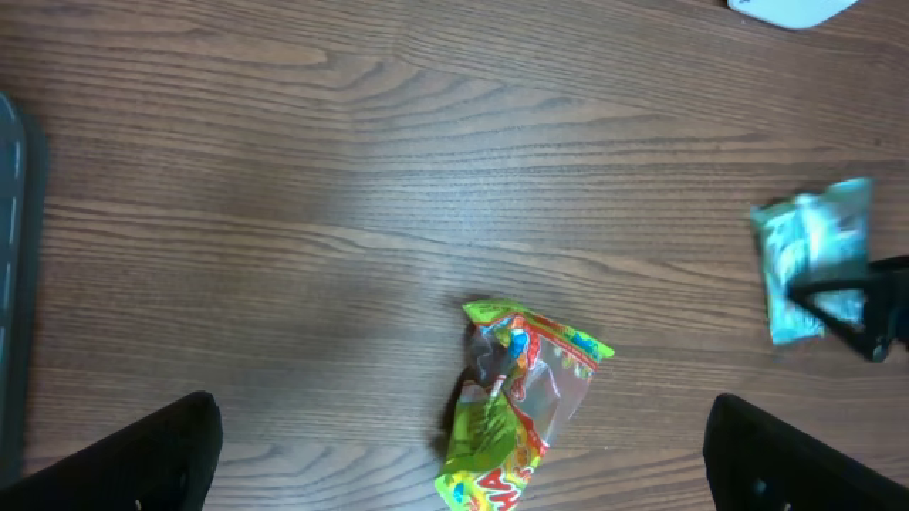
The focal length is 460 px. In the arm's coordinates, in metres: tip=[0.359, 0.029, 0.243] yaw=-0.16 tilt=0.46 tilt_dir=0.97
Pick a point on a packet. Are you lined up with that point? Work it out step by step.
Packet: pixel (537, 356)
Where the gripper would land: (383, 288)
Offset right in the image ≈ 0.097 m
Offset up in the image ≈ -0.040 m
Image right, in the arm's axes = (cos(yaw), sin(yaw)) = (cos(-0.16), sin(-0.16)) = (0.987, -0.159)
Image up, in the arm's axes = (-sin(yaw), cos(yaw)) = (0.159, 0.987)
Move = offset right × image right + offset up × image up = 0.097 × (0.987, -0.159) + (-0.040) × (0.159, 0.987) = (0.089, -0.055) m
New position = tip + move = (0.359, 0.029) + (0.089, -0.055) = (0.448, -0.026) m
Length of the move = √(0.089² + (-0.055)²) = 0.105 m
Lined up (within 0.02 m)? 0.105 ≥ 0.02, so no
